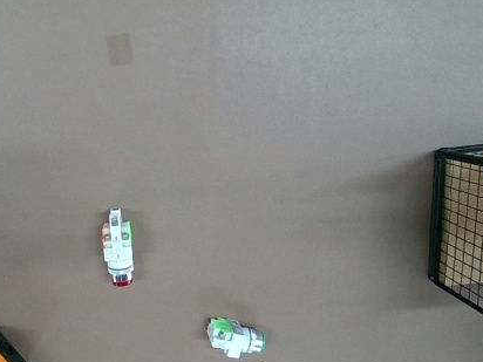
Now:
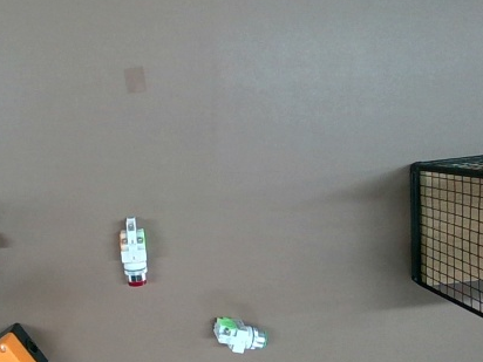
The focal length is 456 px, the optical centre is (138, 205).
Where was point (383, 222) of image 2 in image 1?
[401, 214]
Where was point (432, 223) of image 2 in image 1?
[454, 218]
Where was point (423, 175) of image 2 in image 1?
[449, 163]
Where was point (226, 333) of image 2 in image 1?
[221, 337]
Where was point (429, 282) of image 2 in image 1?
[447, 283]
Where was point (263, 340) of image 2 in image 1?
[261, 343]
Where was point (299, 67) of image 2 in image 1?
[313, 35]
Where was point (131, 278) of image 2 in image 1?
[116, 277]
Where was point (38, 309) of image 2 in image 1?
[13, 308]
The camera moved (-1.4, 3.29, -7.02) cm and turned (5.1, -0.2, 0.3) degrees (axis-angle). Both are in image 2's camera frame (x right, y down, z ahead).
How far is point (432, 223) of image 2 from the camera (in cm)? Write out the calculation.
Same point in image 1: (454, 218)
Lens distortion: small
Corrected for the turn = (454, 218) rotated by (-5.1, 0.2, -0.3) degrees = (459, 257)
Parallax in y = 257 - 223 = 34 px
Pixels from centre = 257 - 205 = 52 px
Depth = (focal length * move down - pixels from centre * move ahead) / parallax = (456 * 3.29 - 52 * (-7.02)) / 34 = (1500.24 - (-365.04)) / 34 = 1865.28 / 34 = 54.9 cm
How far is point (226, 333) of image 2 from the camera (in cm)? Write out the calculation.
Same point in image 1: (221, 337)
Lens distortion: small
Corrected for the turn = (221, 337) rotated by (-5.1, 0.2, -0.3) degrees = (226, 382)
Parallax in y = 382 - 333 = 49 px
Pixels from centre = 382 - 205 = 177 px
Depth = (focal length * move down - pixels from centre * move ahead) / parallax = (456 * 3.29 - 177 * (-7.02)) / 49 = (1500.24 - (-1242.54)) / 49 = 2742.78 / 49 = 56.0 cm
